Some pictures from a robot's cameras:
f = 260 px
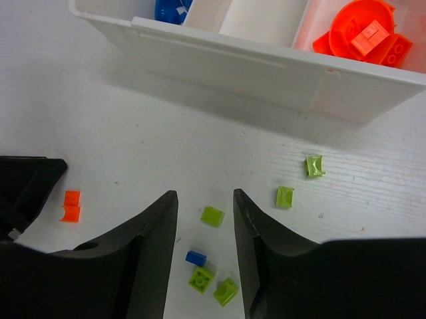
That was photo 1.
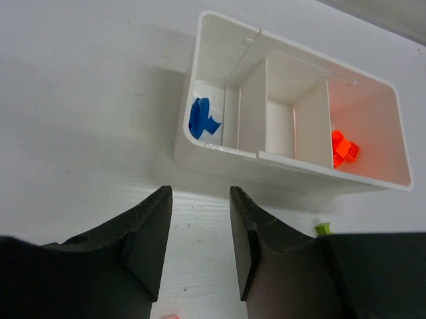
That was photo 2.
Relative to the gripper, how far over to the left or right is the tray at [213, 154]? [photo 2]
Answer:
Right 0.5 cm.
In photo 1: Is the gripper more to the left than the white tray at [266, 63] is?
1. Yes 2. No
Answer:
1
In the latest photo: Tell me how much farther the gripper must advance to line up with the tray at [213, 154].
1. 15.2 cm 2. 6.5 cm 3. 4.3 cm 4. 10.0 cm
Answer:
2
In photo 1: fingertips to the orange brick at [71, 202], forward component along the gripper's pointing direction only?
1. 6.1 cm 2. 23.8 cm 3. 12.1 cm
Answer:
1
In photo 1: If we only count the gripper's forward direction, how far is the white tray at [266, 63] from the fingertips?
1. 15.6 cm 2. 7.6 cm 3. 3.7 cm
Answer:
2
